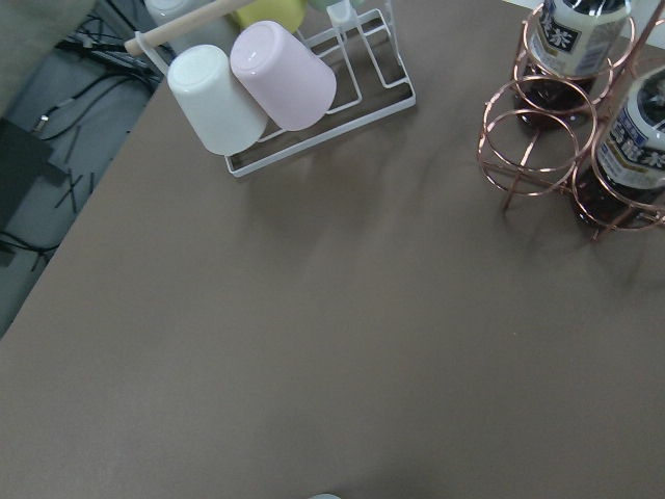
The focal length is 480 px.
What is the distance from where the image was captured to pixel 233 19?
0.47 metres

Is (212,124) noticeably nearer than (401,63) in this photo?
Yes

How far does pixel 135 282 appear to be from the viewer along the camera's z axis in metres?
0.58

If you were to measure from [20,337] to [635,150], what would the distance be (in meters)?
0.68

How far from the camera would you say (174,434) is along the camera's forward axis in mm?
520

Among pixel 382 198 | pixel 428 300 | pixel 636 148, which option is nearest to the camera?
pixel 636 148

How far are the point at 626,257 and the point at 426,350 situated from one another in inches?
8.12

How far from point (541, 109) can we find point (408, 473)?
0.36 metres

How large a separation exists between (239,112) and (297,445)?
0.33m

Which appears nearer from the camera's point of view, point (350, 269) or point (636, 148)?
point (636, 148)

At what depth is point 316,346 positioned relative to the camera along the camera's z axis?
505 millimetres

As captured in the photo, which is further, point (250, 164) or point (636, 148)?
point (250, 164)

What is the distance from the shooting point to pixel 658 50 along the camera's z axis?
490 mm

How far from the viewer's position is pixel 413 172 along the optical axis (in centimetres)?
52.5

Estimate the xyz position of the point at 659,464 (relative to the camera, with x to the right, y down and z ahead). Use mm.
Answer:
(278, 180, 408)

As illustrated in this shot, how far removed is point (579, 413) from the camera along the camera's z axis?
17.00 inches

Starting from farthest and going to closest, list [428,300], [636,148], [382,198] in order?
[382,198]
[428,300]
[636,148]

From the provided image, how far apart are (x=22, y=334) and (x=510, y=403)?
572mm

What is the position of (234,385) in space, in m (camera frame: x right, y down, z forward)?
(-0.105, 0.142, 0.517)

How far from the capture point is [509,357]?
17.99 inches

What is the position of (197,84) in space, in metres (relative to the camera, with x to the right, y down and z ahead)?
(-0.118, -0.146, 0.421)

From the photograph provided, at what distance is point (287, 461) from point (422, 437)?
13.7 centimetres

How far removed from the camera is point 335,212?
53.6cm
